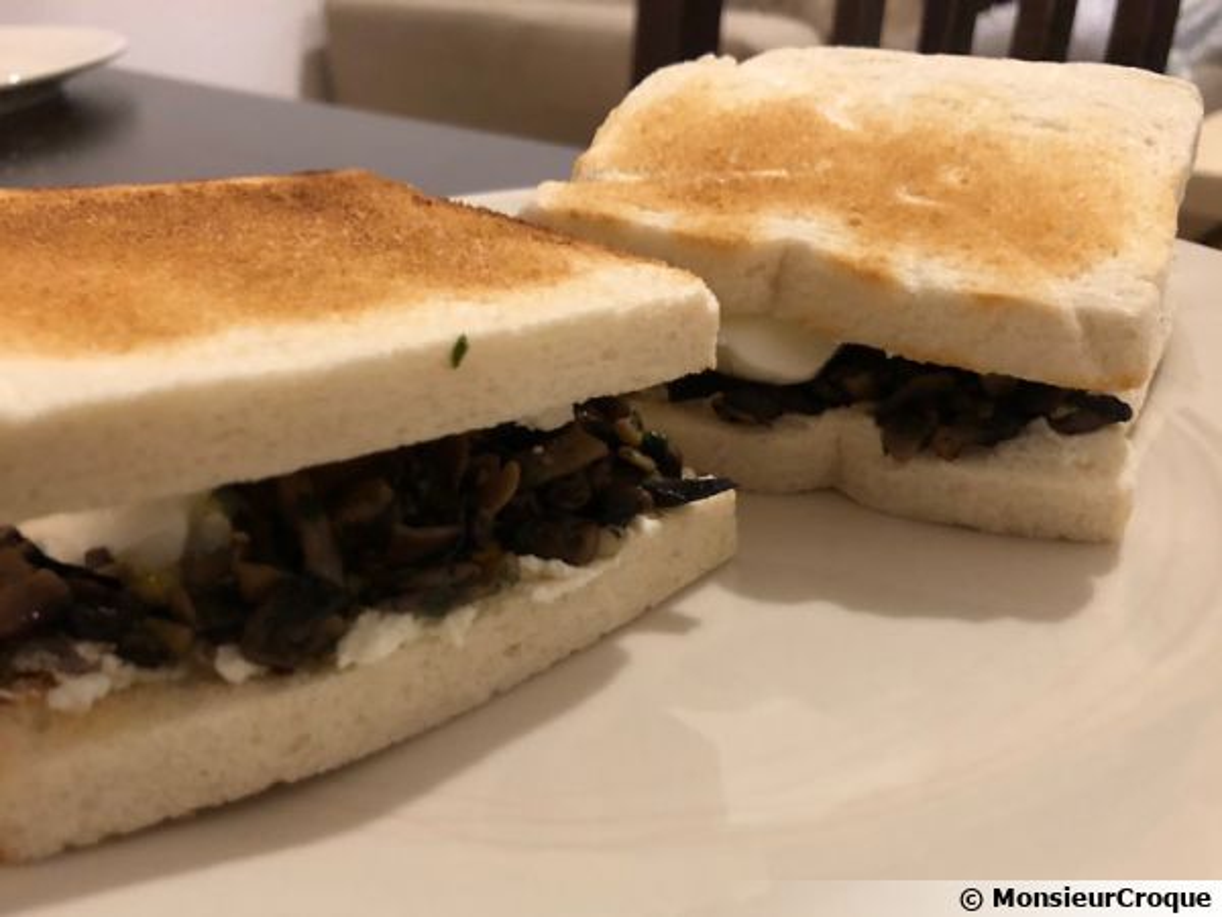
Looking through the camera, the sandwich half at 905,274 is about 28.8 centimetres away.
